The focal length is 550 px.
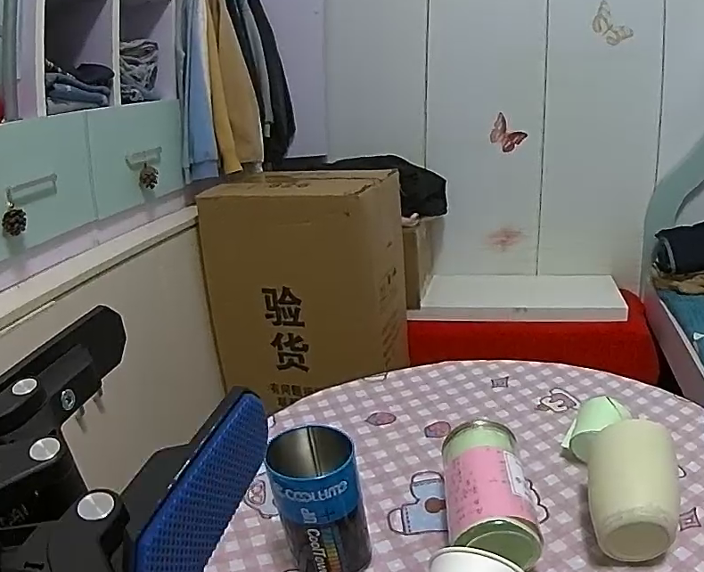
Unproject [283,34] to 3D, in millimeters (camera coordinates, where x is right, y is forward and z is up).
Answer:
(-264, 1728, 837)

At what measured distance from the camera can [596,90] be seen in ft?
5.220

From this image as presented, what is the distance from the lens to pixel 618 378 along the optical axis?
61.2cm

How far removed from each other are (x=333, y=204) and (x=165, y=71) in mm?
643

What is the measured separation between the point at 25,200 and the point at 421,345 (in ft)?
3.755

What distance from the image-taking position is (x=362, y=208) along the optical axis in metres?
1.199

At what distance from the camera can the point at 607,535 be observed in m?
0.342

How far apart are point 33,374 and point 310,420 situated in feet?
1.658

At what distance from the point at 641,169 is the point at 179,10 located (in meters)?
1.542

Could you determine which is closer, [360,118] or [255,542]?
[255,542]

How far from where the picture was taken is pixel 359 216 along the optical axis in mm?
1187

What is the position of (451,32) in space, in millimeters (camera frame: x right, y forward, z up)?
(301, 1657, 834)

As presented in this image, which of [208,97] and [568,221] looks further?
[568,221]

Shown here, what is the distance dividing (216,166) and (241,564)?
117.4cm

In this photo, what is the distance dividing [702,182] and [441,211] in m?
0.910

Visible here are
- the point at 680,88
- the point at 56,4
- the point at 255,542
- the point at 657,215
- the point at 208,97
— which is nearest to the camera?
the point at 255,542

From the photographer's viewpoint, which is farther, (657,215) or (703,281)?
(657,215)

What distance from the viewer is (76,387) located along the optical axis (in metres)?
0.128

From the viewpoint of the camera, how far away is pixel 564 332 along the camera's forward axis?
150.9cm

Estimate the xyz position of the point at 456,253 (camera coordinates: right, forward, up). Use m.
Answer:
(0.368, 1.911, 0.114)

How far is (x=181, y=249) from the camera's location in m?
1.298

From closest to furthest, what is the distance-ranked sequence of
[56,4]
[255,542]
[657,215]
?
[255,542]
[56,4]
[657,215]

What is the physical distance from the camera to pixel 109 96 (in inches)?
44.99
